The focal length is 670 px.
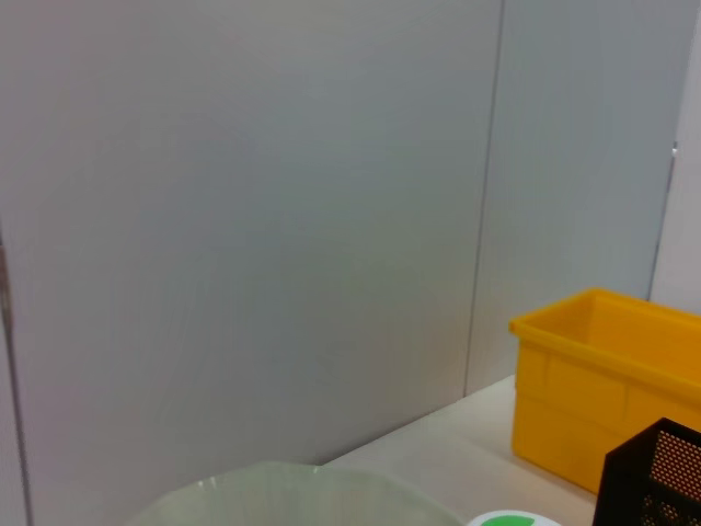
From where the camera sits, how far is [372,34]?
47.3 centimetres

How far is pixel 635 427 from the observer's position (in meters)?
0.472

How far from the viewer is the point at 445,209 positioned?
1.870 feet

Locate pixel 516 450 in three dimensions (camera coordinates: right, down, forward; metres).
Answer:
(0.143, 0.153, 0.556)

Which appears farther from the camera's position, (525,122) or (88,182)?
(525,122)

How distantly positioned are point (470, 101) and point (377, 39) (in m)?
0.119

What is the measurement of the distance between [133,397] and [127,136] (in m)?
0.161

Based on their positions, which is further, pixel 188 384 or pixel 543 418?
pixel 543 418

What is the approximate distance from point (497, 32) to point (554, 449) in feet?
1.129

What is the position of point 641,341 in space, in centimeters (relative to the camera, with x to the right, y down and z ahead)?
(25.7, 6.5, 58.1)

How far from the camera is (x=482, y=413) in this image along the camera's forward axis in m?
0.629

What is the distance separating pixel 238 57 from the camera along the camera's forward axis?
0.409 meters

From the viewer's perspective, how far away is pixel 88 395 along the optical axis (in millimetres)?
400

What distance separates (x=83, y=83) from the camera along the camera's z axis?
35.4 centimetres

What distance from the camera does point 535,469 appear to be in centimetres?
54.3

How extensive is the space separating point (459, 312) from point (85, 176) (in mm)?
366

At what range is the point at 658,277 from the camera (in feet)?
3.006

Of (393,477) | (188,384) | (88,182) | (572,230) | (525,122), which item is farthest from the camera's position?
(572,230)

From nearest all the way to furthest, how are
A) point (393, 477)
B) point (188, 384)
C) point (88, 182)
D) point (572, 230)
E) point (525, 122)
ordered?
point (88, 182) → point (188, 384) → point (393, 477) → point (525, 122) → point (572, 230)

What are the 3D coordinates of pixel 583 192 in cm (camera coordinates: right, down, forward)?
(25.9, -8.0, 72.5)

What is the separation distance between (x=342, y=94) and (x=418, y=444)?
300mm

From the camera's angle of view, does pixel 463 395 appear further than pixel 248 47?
Yes

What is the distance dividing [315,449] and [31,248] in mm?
278
